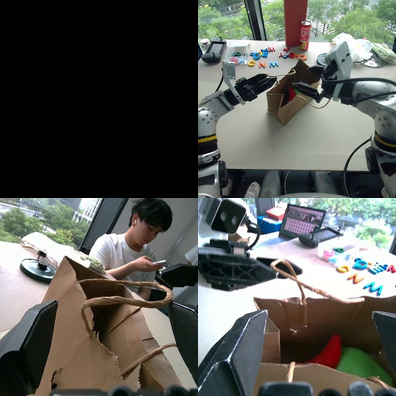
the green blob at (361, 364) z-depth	226 mm
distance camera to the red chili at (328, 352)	225 mm
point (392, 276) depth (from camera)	493 mm
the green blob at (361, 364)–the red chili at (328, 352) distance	52 mm
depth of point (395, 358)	77 mm
